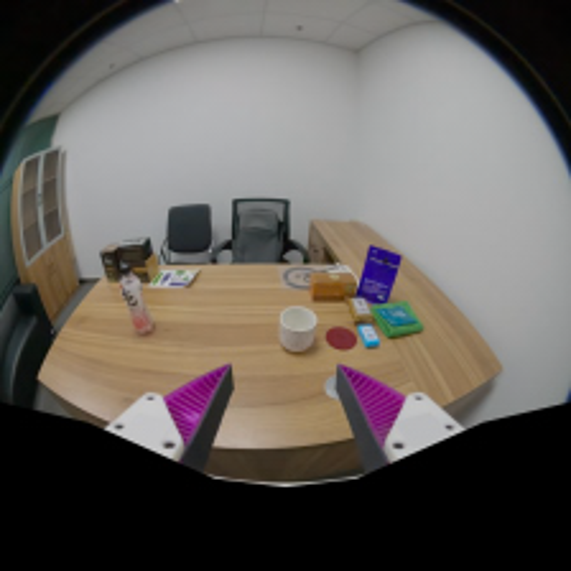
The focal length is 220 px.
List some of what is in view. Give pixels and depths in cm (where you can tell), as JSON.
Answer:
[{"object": "white cup", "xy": [299, 327]}, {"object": "wooden desk", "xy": [230, 353], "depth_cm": 53.6}, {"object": "pink label", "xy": [133, 307], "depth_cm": 48.8}, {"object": "purple box", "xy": [381, 271], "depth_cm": 71.8}, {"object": "cabinet", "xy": [44, 205]}, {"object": "wooden box", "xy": [332, 286], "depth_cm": 72.5}]

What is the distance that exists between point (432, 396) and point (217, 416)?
55.5 cm

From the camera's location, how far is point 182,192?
1.693 m

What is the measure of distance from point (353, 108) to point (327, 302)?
6.124ft

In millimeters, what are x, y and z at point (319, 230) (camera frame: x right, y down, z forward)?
(223, -356, 1429)

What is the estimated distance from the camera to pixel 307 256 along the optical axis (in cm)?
142.6

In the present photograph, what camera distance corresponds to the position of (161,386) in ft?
1.367

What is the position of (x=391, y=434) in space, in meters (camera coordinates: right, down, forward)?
(0.041, 0.058, 0.064)

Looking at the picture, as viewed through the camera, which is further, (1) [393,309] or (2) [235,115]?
(2) [235,115]

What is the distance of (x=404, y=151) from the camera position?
1.065 m

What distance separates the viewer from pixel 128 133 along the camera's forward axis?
1257 millimetres

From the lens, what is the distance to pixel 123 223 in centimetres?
170.2

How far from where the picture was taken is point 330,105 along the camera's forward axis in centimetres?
144.6

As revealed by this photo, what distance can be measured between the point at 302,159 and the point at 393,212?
36.26 inches

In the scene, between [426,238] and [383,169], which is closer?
[426,238]

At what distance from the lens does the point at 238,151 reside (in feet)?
5.234

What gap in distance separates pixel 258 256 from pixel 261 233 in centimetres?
15.4

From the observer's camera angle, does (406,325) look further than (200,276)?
No
